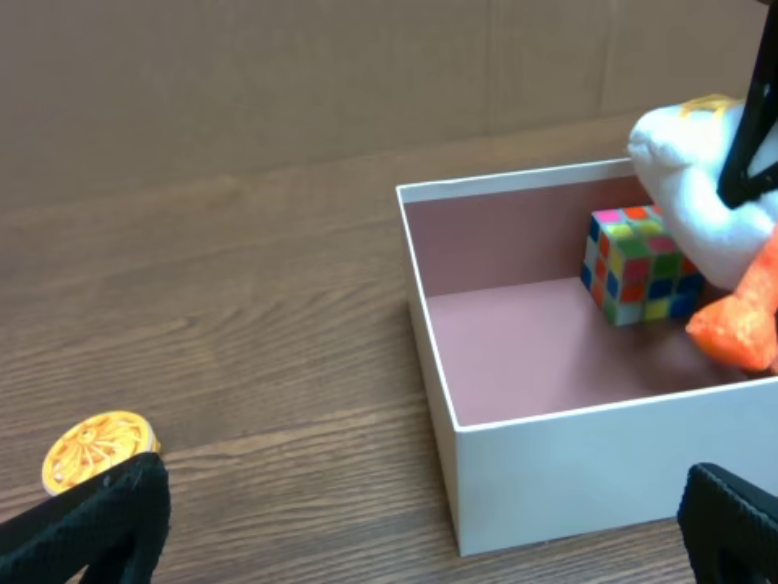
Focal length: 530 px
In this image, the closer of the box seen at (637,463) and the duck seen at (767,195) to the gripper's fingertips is the box.
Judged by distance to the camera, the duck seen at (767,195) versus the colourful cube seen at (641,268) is closer.
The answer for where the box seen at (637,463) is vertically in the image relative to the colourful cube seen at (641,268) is down.
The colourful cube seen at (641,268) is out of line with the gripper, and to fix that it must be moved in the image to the left.
